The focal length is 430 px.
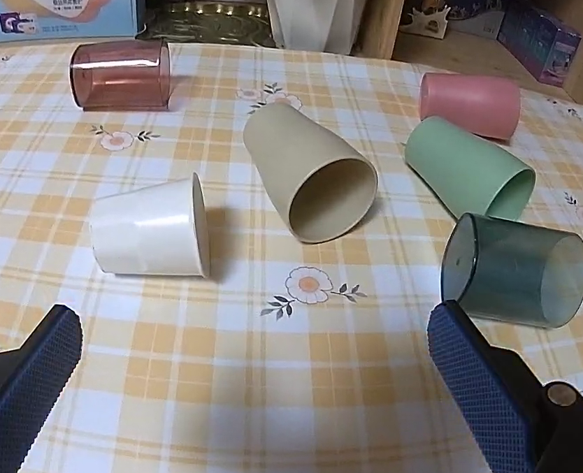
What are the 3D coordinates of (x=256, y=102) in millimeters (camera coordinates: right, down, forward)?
(-35, -139, 431)

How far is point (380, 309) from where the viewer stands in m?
0.280

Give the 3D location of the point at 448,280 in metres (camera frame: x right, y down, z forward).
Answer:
(0.110, 0.033, 0.288)

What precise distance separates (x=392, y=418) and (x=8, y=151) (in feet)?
1.241

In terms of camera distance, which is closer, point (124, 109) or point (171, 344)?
point (171, 344)

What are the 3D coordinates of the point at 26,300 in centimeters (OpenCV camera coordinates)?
(-17.0, 4.6, 24.0)

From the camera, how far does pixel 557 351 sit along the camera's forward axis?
0.268m

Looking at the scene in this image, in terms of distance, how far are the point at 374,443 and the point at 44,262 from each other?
240mm

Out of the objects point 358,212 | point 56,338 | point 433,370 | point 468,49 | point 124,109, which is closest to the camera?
point 56,338

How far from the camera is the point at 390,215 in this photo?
342 millimetres

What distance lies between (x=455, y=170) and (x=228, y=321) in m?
0.205

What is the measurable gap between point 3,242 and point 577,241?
0.405m

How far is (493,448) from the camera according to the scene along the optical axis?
77 millimetres

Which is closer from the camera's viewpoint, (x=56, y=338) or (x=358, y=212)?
(x=56, y=338)

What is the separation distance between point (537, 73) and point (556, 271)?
60.9 centimetres

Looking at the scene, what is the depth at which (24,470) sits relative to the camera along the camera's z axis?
0.563 ft

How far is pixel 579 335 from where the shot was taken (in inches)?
11.02

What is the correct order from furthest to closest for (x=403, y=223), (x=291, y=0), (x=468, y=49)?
1. (x=468, y=49)
2. (x=291, y=0)
3. (x=403, y=223)

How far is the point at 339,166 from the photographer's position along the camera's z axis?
0.319 metres

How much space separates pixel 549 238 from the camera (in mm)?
252

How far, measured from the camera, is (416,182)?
0.373 meters

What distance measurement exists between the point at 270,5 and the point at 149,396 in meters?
0.520

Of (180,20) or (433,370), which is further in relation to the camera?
(180,20)
